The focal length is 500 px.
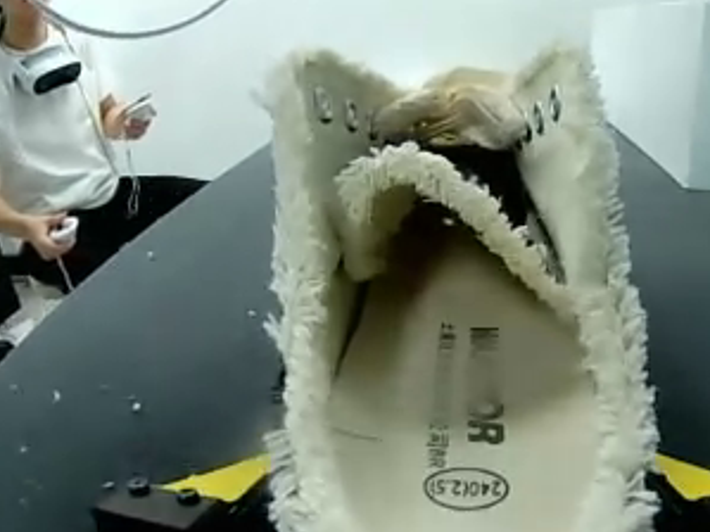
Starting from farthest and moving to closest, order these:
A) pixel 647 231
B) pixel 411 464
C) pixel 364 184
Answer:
1. pixel 647 231
2. pixel 364 184
3. pixel 411 464

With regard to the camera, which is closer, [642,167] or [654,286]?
[654,286]

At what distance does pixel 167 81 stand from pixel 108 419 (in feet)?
5.499

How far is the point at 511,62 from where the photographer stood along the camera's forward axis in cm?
135.0

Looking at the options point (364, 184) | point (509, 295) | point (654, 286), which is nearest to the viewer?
point (364, 184)

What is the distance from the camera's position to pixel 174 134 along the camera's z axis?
165.5 centimetres

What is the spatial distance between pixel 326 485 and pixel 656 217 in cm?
27.0

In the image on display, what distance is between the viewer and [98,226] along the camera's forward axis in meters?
1.211

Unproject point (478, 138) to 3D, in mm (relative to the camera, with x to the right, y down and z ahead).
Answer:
(47, -50, 186)

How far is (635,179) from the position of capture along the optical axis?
32.5cm

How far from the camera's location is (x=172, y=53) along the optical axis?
5.006ft

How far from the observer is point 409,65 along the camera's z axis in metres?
1.420

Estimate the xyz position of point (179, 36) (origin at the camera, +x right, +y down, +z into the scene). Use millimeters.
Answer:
(-627, -759, 1497)

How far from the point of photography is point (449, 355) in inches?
5.14

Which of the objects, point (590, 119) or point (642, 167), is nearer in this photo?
point (590, 119)

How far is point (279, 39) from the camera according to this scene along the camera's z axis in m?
1.458

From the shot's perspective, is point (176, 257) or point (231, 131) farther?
point (231, 131)

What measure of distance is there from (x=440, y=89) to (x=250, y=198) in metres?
0.203

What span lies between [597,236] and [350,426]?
0.222 ft

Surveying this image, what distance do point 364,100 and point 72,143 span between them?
124.2 centimetres

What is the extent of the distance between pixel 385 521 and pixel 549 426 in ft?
0.144

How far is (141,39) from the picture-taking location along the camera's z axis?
1.512 metres

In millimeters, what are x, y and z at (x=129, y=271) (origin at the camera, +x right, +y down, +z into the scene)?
(-129, 2, 263)
